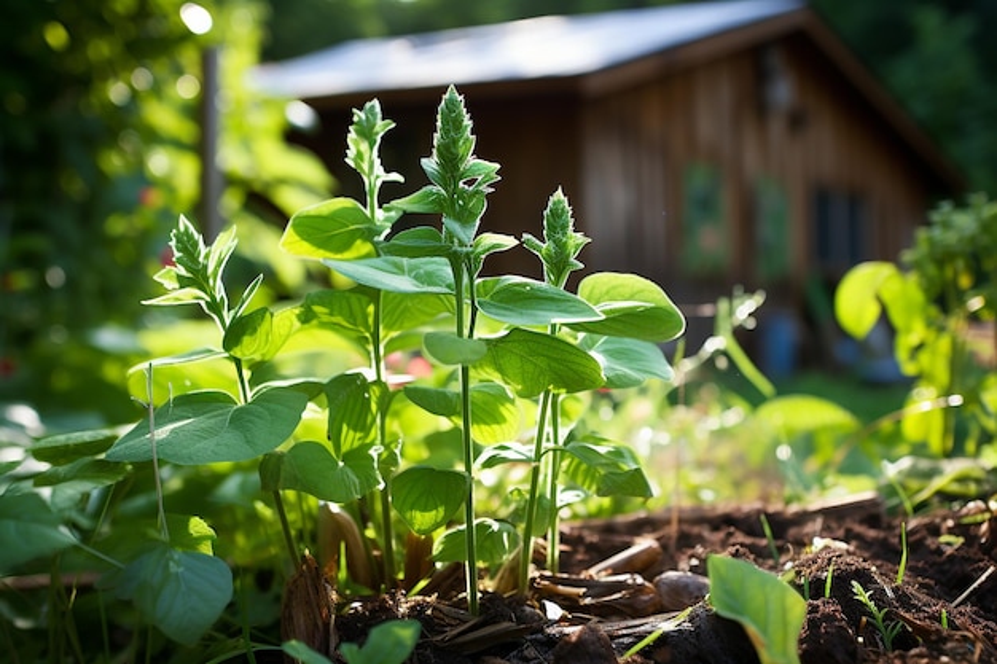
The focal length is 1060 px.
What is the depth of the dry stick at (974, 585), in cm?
96.2
